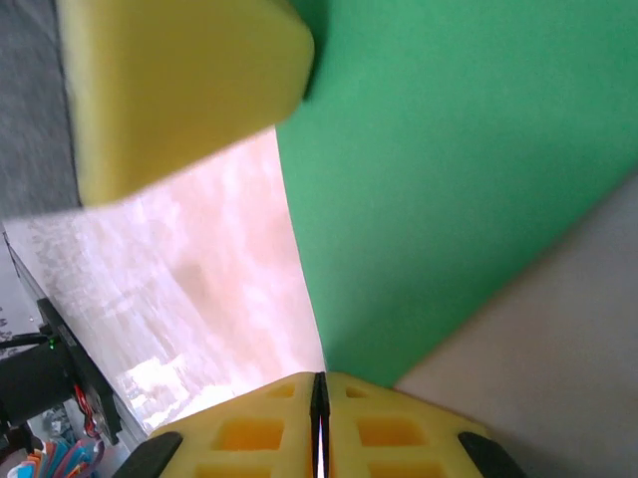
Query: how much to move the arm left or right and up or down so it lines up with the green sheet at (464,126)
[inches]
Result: 0.8 to the right, 2.5 up
